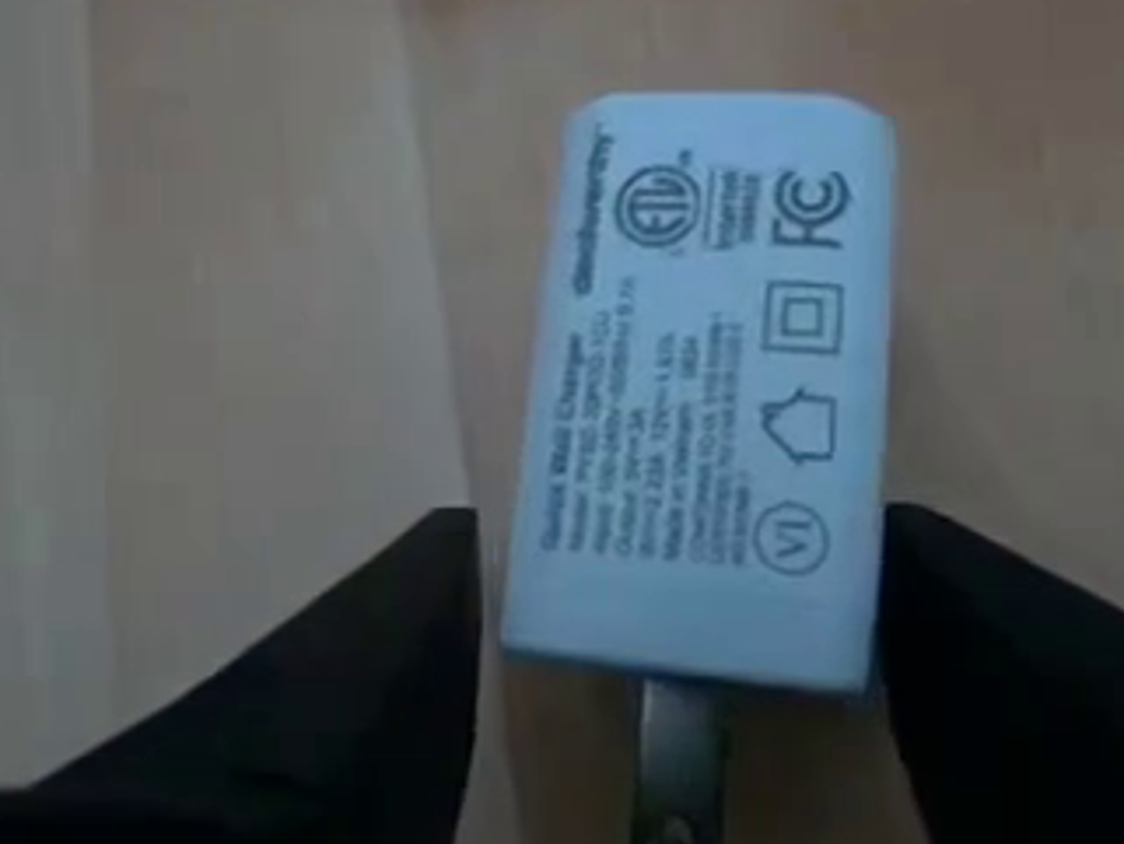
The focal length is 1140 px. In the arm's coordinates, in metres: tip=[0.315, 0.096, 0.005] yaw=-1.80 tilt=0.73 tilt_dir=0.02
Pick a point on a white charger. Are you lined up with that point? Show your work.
White charger: pixel (702, 390)
Going straight down, the gripper lands at: (675, 552)
Error right in the picture ≈ 0.007 m
Error up in the picture ≈ 0.006 m
Picture right, in the arm's axes = (cos(yaw), sin(yaw)) = (cos(-1.80), sin(-1.80)) = (-0.227, -0.974)
Picture up, in the arm's axes = (-sin(yaw), cos(yaw)) = (0.974, -0.227)
Move = error right × picture right + error up × picture up = 0.007 × (-0.227, -0.974) + 0.006 × (0.974, -0.227) = (0.004, -0.008) m
Goal = tip + move = (0.315, 0.096) + (0.004, -0.008) = (0.319, 0.088) m
Length of the move = √(0.004² + (-0.008)²) = 0.009 m
Lined up (within 0.02 m)? 0.009 < 0.02, so yes
